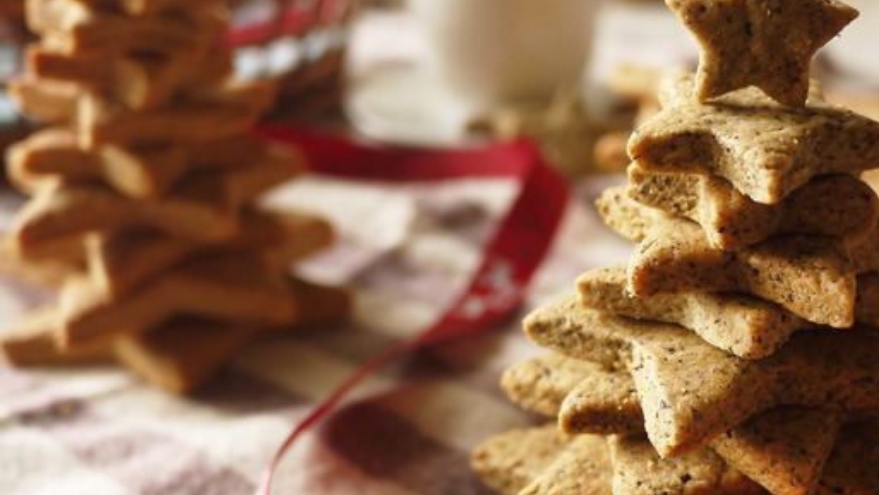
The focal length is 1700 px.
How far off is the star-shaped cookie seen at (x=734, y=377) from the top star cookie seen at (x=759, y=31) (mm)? Approximately 70 mm
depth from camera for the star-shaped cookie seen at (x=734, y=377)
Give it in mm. Approximately 344 mm
